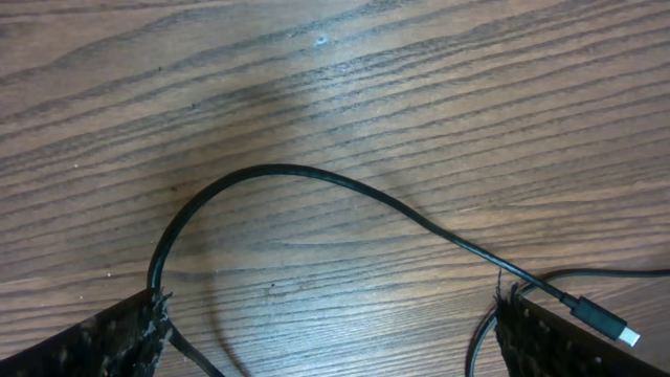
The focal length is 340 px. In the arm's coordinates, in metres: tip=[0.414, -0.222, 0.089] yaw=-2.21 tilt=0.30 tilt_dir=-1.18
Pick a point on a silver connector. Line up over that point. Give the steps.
Silver connector: at (629, 336)
Spot straight below the gripper: (307, 216)
Error right in the picture ~ 0.168 m
Error up in the picture ~ -0.061 m
Picture right, in the arm's axes = (cos(yaw), sin(yaw)) = (cos(-2.21), sin(-2.21)) = (-0.597, -0.803)
Picture up, in the arm's axes = (-sin(yaw), cos(yaw)) = (0.803, -0.597)
Move = error right * picture right + error up * picture up = 0.168 * (-0.597, -0.803) + (-0.061) * (0.803, -0.597) = (-0.149, -0.098) m
New position = tip + move = (0.414, -0.222) + (-0.149, -0.098) = (0.265, -0.320) m
Length of the move = sqrt((-0.149)**2 + (-0.098)**2) = 0.178 m
Lined up to begin with (within 0.02 m)? 0.178 >= 0.02, so no
